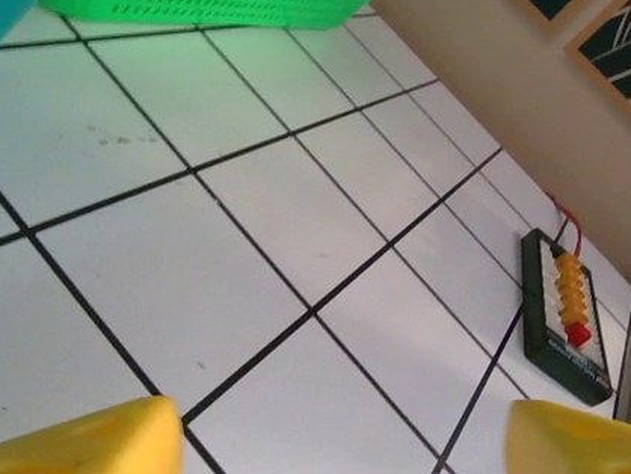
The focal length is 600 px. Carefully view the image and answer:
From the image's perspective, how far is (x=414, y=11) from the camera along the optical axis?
69.2 centimetres

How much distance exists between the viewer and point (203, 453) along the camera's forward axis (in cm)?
23.5

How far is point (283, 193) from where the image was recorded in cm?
35.9

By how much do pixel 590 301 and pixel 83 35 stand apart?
1.375ft

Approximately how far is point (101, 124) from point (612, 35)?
532mm

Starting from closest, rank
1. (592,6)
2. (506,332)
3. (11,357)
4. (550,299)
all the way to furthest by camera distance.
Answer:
(11,357), (506,332), (550,299), (592,6)

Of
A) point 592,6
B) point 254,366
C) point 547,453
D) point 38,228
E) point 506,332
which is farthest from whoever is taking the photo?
point 592,6

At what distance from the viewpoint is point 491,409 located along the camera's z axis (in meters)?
0.353

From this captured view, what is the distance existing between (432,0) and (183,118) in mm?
444

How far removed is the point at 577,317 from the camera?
1.419 ft

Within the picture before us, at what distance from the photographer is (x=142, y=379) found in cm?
23.8

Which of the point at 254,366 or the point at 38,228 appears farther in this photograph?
the point at 254,366

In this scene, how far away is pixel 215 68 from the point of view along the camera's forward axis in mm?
396

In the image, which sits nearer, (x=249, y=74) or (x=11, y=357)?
(x=11, y=357)

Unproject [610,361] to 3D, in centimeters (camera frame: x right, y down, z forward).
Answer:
(23.9, 10.0, 47.7)

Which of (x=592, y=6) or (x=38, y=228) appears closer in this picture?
(x=38, y=228)

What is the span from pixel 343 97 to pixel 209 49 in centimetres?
12.2

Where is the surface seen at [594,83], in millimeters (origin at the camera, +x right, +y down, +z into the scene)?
(298, -164, 621)

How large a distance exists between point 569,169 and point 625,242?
0.333ft

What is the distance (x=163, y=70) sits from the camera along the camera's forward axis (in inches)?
14.28

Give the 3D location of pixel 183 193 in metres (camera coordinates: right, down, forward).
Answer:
(-0.068, -0.022, 0.311)

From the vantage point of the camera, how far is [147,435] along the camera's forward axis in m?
0.081

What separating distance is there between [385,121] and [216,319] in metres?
0.281
